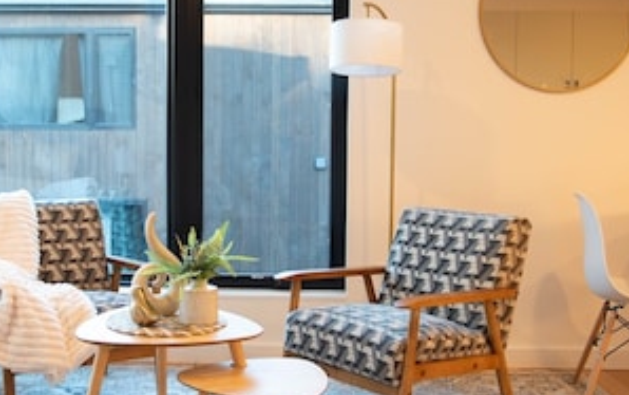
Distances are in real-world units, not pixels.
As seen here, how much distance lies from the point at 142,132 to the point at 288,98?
30.3 inches

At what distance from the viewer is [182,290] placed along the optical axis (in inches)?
77.5

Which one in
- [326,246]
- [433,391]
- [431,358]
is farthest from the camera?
[326,246]

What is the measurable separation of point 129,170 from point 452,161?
162 cm

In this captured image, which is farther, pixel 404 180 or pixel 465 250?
pixel 404 180

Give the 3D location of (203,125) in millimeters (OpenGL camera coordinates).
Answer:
(-572, 369, -3479)

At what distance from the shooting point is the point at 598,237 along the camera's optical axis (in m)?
2.87

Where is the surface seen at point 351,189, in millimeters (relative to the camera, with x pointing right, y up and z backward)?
(170, 45, -3411)

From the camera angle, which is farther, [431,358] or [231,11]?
[231,11]

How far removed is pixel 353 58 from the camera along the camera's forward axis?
280 centimetres

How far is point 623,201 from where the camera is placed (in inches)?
137

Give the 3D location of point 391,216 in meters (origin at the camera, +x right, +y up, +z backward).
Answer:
(0.35, -0.09, -3.32)

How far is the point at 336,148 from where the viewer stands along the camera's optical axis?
11.5 ft

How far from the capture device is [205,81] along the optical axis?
3465 mm

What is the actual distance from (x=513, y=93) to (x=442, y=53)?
15.5 inches

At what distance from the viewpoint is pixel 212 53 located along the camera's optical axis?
3459 millimetres

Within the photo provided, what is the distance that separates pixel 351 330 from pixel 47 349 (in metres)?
1.06

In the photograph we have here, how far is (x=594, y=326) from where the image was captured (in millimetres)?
3368

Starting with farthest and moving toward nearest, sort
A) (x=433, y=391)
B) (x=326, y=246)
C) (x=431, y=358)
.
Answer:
(x=326, y=246), (x=433, y=391), (x=431, y=358)

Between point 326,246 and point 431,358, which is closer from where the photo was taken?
point 431,358

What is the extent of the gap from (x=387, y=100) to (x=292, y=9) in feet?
2.21

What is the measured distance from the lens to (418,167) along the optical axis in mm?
3417

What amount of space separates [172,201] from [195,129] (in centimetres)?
39
